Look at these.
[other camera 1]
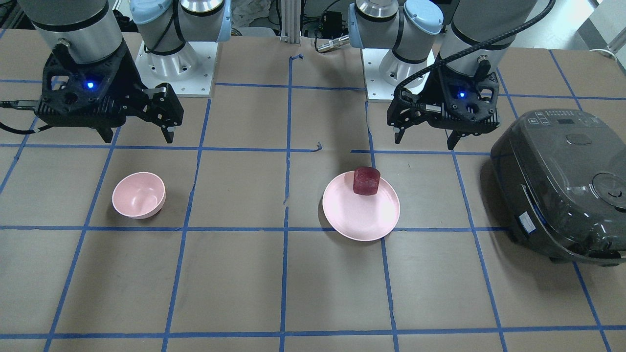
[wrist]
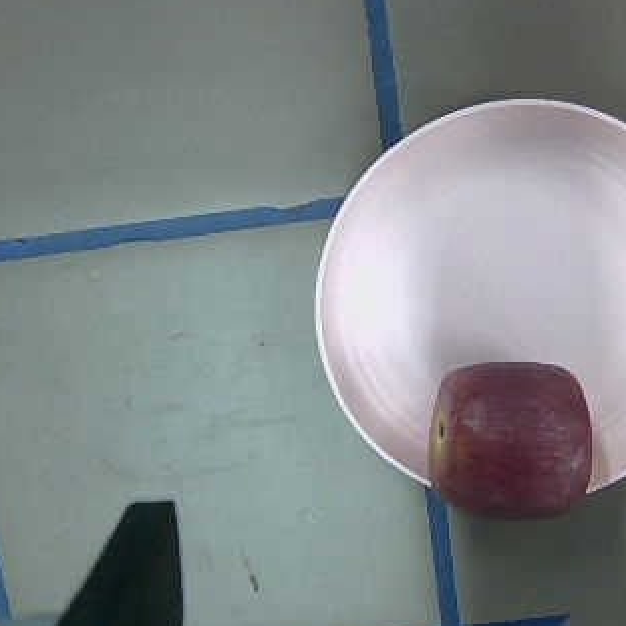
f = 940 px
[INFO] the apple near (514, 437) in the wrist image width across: 2.8 in
